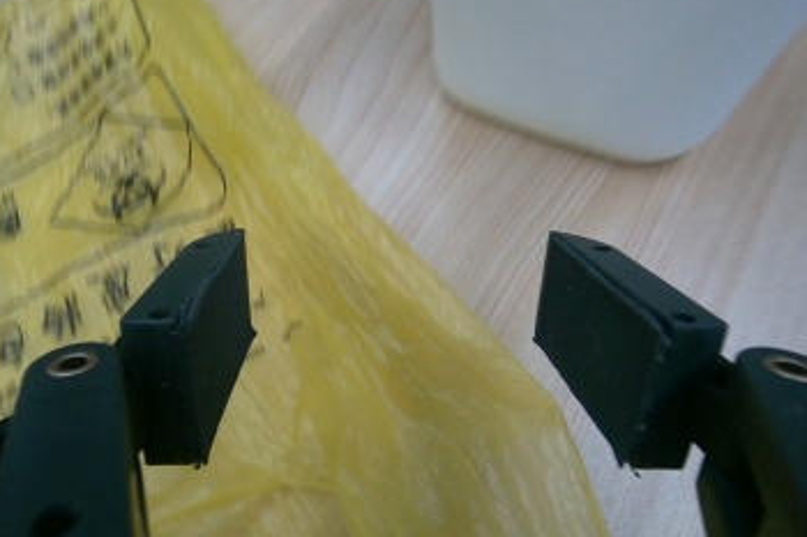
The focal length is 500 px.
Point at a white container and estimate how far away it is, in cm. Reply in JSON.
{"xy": [619, 67], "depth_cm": 21.5}
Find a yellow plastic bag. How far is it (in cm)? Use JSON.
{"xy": [81, 139], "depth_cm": 22.3}
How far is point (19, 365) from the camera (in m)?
0.168
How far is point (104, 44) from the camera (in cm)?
26.0
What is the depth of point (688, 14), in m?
0.233
